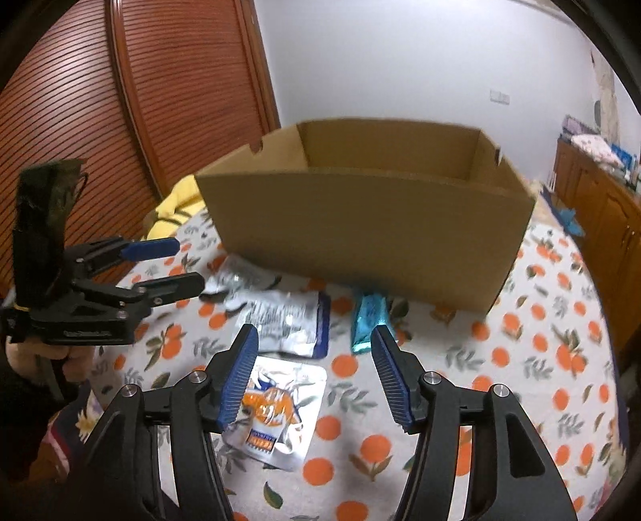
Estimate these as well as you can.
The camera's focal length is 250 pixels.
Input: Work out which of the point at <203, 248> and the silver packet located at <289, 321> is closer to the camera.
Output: silver packet located at <289, 321>
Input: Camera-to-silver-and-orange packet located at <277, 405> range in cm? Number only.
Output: 15.3
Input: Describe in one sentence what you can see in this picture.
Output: An open brown cardboard box and some shiny packets sit on a white cloth with an orange fruit print, with black gripper jaws in the foreground and another gripper held by a hand at the left.
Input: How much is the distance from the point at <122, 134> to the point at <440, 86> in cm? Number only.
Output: 203.3
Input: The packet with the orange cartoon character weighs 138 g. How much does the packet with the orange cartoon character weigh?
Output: It weighs 138 g.
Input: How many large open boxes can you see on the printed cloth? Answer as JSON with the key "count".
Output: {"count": 1}
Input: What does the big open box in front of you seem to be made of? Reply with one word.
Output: Cardboard
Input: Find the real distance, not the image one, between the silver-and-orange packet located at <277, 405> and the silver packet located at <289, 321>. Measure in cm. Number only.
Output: 7.4
